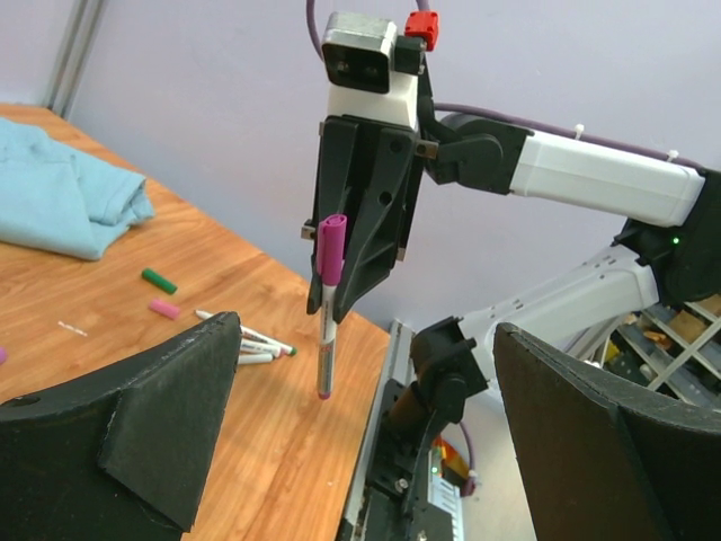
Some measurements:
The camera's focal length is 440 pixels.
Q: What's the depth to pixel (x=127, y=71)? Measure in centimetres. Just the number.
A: 76
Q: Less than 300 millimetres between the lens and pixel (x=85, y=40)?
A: no
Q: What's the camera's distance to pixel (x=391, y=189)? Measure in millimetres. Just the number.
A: 275
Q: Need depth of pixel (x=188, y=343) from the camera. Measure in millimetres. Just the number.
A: 114
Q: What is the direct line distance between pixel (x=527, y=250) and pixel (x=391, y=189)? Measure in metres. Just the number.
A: 0.54
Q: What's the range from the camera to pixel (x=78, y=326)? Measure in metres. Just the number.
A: 0.40
